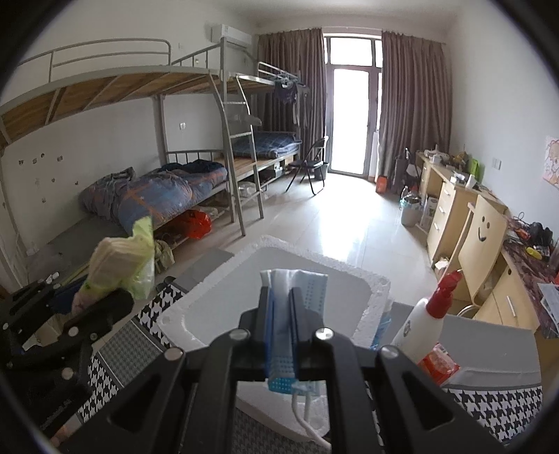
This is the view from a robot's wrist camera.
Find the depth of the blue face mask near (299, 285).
5.0 inches.
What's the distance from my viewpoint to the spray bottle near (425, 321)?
7.3 inches.
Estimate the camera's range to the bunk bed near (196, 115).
92.7 inches.
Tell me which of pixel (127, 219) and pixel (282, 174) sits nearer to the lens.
Pixel (127, 219).
